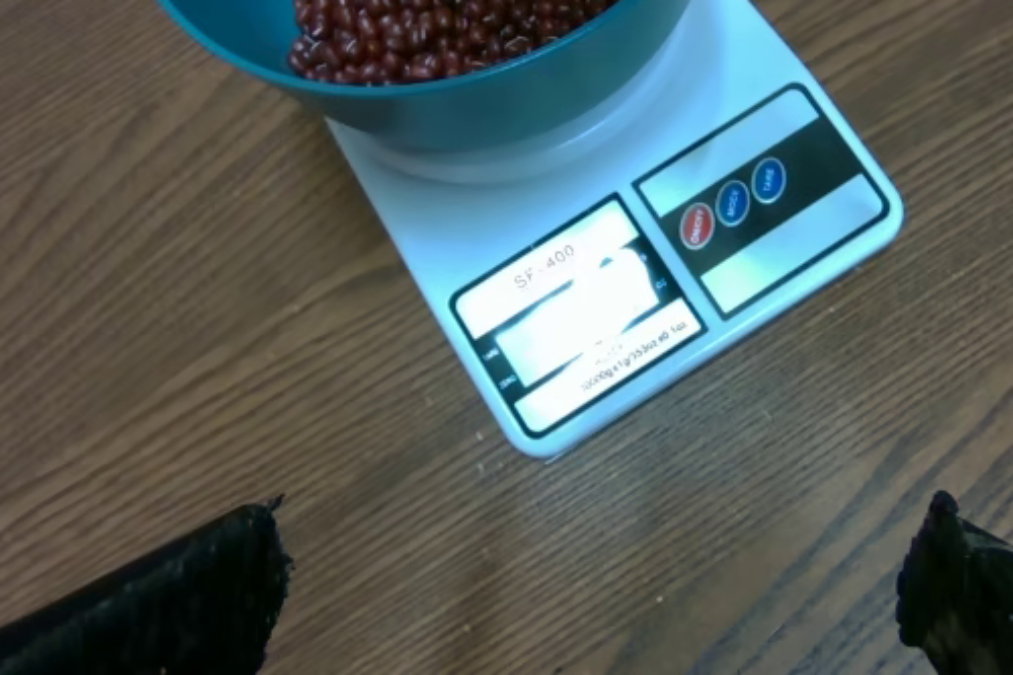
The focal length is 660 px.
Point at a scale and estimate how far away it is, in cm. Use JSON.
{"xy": [610, 242], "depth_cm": 21.9}
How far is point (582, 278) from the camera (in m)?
0.218
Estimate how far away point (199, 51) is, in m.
0.282
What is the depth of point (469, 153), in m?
0.212
